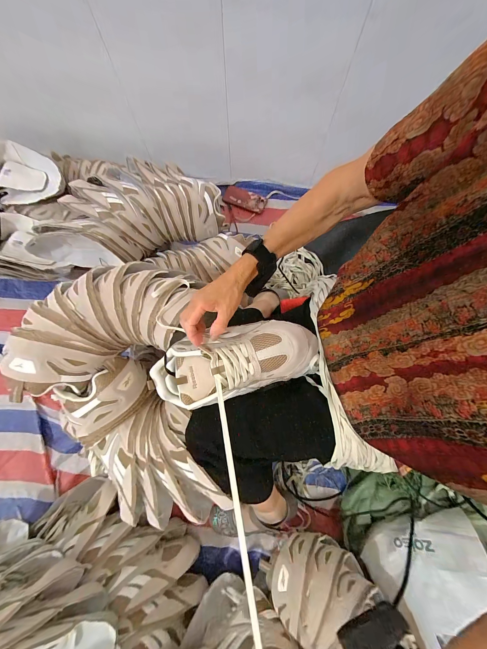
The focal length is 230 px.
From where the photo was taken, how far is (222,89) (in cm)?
54.5

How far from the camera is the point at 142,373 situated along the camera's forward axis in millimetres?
460

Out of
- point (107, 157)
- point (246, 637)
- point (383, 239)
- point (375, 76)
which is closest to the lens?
point (383, 239)

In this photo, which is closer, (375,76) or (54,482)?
(375,76)

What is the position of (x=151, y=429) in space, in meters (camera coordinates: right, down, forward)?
(-0.171, 0.195, 0.424)

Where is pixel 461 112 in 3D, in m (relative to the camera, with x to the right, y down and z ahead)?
(0.165, -0.160, 0.175)

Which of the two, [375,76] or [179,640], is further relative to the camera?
[375,76]

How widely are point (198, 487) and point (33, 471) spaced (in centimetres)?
52.1

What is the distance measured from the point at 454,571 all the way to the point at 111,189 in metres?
1.06

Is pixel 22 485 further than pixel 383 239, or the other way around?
pixel 22 485

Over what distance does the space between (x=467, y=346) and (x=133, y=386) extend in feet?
1.50

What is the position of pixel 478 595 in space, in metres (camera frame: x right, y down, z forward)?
(0.415, 0.481, 0.424)

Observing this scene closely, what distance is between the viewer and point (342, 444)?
36.3 cm

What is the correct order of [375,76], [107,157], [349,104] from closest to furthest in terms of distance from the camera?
1. [375,76]
2. [349,104]
3. [107,157]

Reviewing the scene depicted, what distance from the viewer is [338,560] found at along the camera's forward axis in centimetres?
48.1

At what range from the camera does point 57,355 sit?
34.4 centimetres

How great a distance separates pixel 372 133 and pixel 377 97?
0.378 feet

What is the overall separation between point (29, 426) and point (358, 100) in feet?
4.17

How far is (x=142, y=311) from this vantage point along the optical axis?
15.61 inches

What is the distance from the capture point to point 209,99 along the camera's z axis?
573mm

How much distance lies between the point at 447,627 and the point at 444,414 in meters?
0.54

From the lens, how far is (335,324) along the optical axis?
35.6cm

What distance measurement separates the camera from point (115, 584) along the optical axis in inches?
18.37
